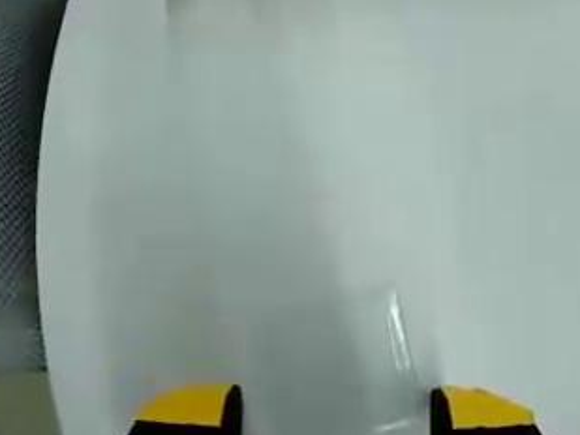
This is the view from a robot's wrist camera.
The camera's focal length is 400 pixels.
Answer this for the image: the spot at (340,44) closer to the camera than the spot at (485,375)?
No.
Find the distance between the spot at (395,134) and the camera. Use mm. Digits only.
139
is the spot at (184,92) closer than 300 millimetres to the camera
Yes.
